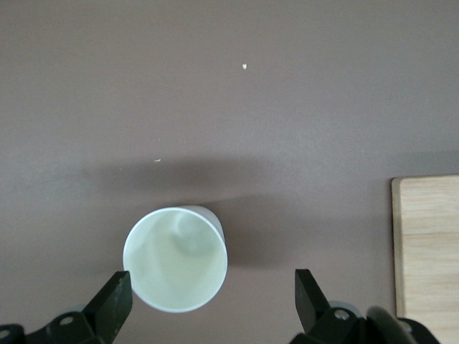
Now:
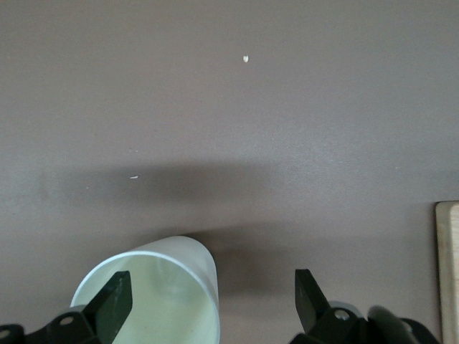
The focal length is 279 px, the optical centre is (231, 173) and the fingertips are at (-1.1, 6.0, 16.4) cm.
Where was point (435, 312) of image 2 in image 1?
[390, 261]
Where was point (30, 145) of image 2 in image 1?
[74, 136]
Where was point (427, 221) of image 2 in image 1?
[384, 192]
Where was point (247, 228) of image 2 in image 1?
[246, 200]
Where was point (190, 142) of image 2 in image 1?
[201, 133]
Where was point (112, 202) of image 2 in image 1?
[140, 180]
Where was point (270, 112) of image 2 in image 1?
[264, 109]
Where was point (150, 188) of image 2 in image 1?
[170, 170]
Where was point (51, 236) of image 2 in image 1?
[93, 207]
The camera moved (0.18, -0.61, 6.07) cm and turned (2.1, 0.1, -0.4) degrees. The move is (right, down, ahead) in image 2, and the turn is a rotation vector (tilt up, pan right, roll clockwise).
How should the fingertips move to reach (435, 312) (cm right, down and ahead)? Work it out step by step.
Match in image 1: (390, 261)
Lens distortion: small
With the camera's turn undone = (390, 261) rotated by (-2.1, -0.1, 0.4) degrees = (391, 273)
Parallax in x = 391 - 435 = -44 px
Pixels from centre = 391 - 231 = 160 px
Depth = (focal length × move right - pixels from centre × move ahead) / parallax = (279 × 0.18 - 160 × 6.07) / (-44) = (50.22 - 971.2) / (-44) = -920.98 / (-44) = 20.9 cm
Right of the camera ≈ 15.5 cm
Down from the camera ≈ 10.6 cm
Offset = (right, down, depth) - fingertips = (15.5, 10.6, 20.9) - (-1.1, 6.0, 16.4) = (16.6, 4.6, 4.5) cm
Between the fingers? no
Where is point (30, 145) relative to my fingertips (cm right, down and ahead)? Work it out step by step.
Match in image 1: (74, 136)
Lens distortion: small
With the camera's turn undone = (74, 136) rotated by (-2.1, -0.1, 0.4) degrees = (74, 145)
Parallax in x = 74 - 30 = 44 px
Pixels from centre = 74 - 231 = -157 px
Depth = (focal length × move right - pixels from centre × move ahead) / parallax = (279 × 0.18 - (-157) × 6.07) / 44 = (50.22 - (-952.99)) / 44 = 1003.21 / 44 = 22.8 cm
Right of the camera ≈ -16.7 cm
Down from the camera ≈ -2.3 cm
Offset = (right, down, depth) - fingertips = (-16.7, -2.3, 22.8) - (-1.1, 6.0, 16.4) = (-15.6, -8.3, 6.4) cm
Between the fingers? no
